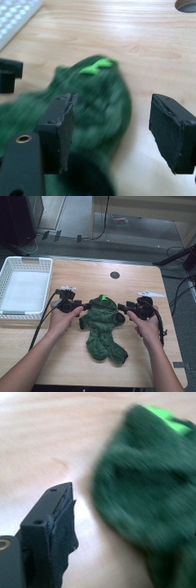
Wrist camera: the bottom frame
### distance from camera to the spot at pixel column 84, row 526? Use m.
0.138 m.

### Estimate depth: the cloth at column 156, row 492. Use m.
0.159 m.

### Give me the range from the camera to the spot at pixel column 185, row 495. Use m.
0.158 m.

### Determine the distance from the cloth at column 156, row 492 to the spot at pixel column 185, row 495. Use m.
0.020 m.

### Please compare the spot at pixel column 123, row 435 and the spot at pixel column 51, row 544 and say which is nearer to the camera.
The spot at pixel column 51, row 544.

